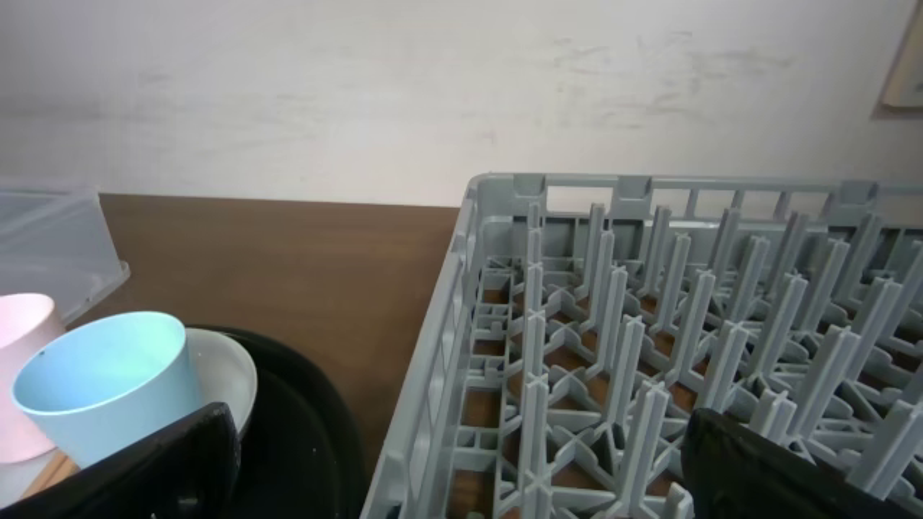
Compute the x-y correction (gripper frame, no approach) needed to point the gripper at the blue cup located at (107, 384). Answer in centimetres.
Left: 20.1 centimetres and down: 10.5 centimetres.
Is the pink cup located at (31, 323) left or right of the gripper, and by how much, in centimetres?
Left: 26.5 centimetres.
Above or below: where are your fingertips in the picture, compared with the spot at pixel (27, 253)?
Below.
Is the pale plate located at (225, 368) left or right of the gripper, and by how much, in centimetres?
Left: 17.8 centimetres.
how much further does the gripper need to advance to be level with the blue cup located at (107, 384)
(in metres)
Roughly 0.138 metres.
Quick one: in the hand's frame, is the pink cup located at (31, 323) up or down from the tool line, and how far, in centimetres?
Down: 8.5 centimetres.
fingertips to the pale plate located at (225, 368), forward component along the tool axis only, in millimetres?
Roughly 214 millimetres.
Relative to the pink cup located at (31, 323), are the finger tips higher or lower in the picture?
Lower.
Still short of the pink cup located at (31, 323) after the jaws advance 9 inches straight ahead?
No.
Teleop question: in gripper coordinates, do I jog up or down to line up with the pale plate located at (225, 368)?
Down.
